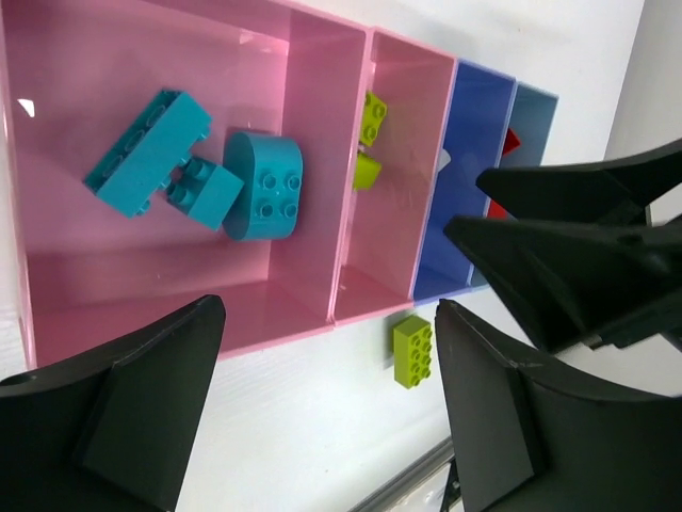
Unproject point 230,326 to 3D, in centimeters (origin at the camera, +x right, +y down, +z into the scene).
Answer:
(-6.1, 3.7, 23.2)

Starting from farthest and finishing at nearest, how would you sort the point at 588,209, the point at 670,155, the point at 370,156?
1. the point at 370,156
2. the point at 588,209
3. the point at 670,155

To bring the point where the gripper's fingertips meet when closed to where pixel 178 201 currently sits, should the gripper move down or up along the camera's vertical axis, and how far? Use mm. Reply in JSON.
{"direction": "up", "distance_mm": 47}

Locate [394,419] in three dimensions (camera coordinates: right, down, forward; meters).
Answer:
(0.062, 0.184, 0.480)

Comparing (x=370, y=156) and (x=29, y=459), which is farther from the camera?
(x=370, y=156)

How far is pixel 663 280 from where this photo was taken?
162mm

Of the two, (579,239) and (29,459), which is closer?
(29,459)

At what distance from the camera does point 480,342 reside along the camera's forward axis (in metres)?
0.099

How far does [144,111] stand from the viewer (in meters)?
0.211

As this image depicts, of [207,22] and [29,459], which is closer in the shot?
[29,459]

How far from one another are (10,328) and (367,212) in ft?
0.754

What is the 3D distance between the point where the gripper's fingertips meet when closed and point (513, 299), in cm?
10.7

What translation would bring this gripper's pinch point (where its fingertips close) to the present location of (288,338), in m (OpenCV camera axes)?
(-0.023, 0.027, 0.083)

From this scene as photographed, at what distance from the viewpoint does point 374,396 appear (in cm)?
43.8

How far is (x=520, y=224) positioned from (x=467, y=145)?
166mm

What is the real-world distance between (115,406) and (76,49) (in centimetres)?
18.1

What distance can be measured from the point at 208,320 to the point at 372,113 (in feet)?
0.678

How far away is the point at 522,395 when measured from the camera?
75 millimetres

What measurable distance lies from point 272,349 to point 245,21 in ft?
0.731

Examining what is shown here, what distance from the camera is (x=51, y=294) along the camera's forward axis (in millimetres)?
213

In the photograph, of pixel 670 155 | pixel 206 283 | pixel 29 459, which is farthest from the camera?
pixel 206 283

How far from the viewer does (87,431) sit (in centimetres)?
7.2

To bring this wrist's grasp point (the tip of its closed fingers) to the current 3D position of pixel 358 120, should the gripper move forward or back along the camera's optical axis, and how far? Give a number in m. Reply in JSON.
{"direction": "forward", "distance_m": 0.070}

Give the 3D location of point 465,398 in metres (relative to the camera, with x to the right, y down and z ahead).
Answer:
(0.033, 0.036, 0.109)

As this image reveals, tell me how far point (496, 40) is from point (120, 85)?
1.094 ft

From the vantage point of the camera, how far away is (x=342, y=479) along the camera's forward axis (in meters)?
0.450

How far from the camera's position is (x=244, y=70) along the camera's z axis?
0.241 metres
